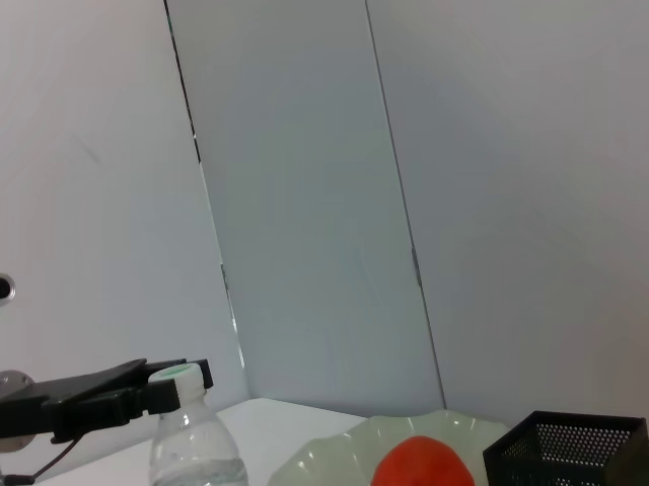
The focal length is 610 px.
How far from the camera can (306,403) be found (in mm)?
927

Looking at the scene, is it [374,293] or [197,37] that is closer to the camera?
[374,293]

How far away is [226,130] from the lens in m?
0.946

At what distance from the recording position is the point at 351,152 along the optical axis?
761 millimetres

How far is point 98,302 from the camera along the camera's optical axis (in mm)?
887

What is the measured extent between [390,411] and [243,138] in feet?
1.463

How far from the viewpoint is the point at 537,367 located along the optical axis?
0.624m

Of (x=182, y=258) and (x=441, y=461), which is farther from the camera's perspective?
(x=182, y=258)

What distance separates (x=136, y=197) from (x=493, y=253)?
560mm

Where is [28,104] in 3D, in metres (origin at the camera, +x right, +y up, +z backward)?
(-0.416, 0.193, -0.854)

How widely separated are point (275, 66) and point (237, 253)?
30.8cm

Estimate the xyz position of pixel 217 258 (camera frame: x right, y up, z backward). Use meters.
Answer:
(-0.189, -0.023, -1.018)

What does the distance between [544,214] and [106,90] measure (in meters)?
0.667

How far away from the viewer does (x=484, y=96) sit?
61.0 cm

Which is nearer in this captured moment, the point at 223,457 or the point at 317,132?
the point at 223,457

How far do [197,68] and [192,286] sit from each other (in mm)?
345

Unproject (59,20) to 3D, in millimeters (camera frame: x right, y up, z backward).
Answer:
(-391, 323, -892)

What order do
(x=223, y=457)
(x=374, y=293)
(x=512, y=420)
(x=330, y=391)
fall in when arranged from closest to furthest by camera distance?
(x=223, y=457) < (x=512, y=420) < (x=374, y=293) < (x=330, y=391)

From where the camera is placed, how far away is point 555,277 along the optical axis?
0.590 meters

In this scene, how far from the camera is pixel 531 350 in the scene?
62.5cm

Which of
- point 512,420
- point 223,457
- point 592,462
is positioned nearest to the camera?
point 592,462

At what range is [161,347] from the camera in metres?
0.941

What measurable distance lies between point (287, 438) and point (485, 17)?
54.5 cm
